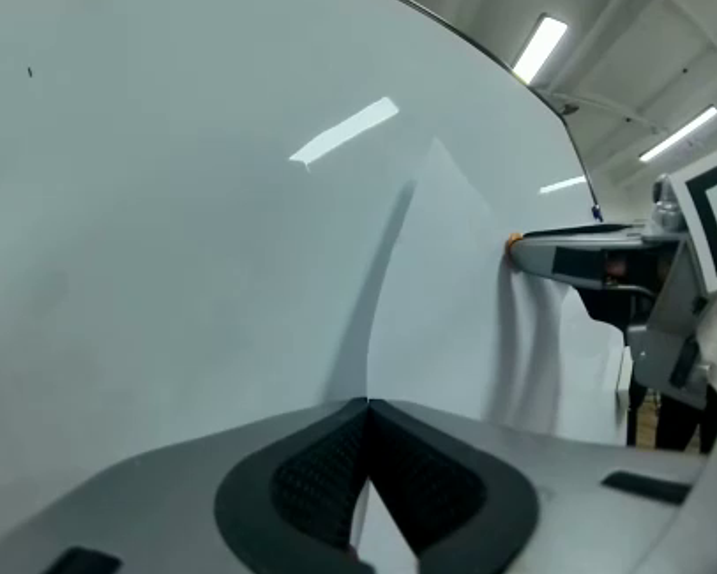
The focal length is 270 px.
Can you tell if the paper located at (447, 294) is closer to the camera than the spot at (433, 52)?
yes
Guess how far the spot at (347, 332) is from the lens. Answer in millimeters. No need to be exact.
134
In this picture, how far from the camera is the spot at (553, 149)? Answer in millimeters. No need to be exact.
363
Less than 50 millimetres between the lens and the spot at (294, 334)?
no
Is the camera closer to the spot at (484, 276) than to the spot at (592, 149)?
yes
